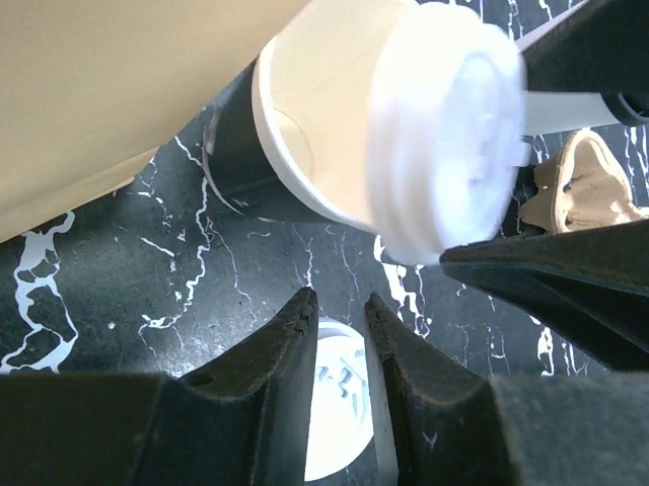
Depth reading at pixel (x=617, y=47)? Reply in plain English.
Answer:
From the viewpoint of this photo, pixel (x=617, y=47) is 13.8 cm away.
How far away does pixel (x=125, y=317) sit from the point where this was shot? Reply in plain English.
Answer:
From the viewpoint of this photo, pixel (x=125, y=317) is 20.6 cm away.
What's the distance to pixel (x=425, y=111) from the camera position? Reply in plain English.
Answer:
The distance from the camera to pixel (x=425, y=111) is 12.9 cm.
